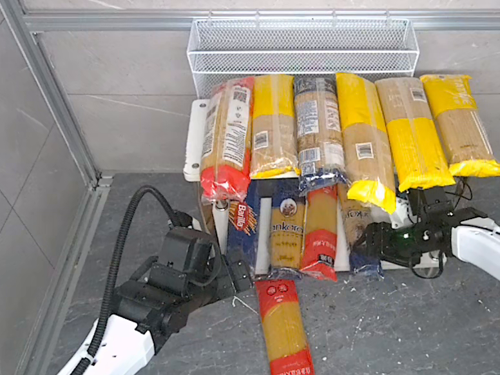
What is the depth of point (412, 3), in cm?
92.7
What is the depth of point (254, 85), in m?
0.861
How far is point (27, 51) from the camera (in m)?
0.964
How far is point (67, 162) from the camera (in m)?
1.182
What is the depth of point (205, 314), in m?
0.974
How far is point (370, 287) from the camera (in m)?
1.013
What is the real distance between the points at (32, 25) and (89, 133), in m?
0.293
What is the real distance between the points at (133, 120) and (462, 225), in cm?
80.3
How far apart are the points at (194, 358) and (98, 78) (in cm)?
64.9
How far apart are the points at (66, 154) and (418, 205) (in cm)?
87.1
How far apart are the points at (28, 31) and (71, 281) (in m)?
0.527
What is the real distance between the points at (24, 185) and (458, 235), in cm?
85.9
